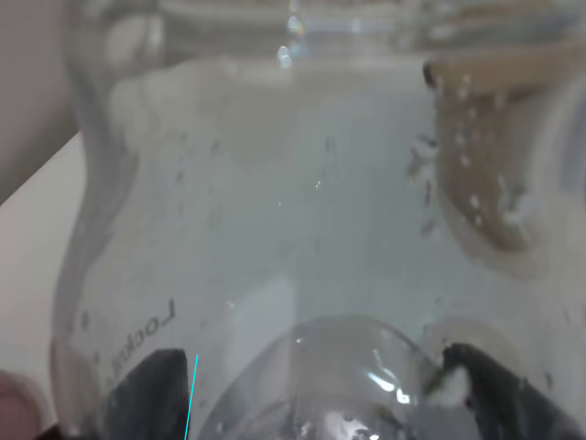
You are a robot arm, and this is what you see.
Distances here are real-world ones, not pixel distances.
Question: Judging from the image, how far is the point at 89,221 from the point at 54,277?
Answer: Close to 0.033 metres.

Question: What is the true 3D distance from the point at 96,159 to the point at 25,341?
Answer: The distance is about 0.098 metres.

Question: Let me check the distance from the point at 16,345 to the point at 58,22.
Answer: About 0.166 metres apart.

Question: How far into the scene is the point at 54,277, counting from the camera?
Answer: Roughly 0.283 metres.

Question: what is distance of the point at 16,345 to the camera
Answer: 0.275 metres from the camera.

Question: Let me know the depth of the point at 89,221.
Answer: 0.288 metres, roughly.

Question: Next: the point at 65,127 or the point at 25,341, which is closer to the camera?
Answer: The point at 25,341 is nearer the lens.

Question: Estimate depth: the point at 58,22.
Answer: 0.294 metres, roughly.

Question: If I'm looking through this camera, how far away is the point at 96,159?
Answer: The point at 96,159 sits about 0.301 metres away.

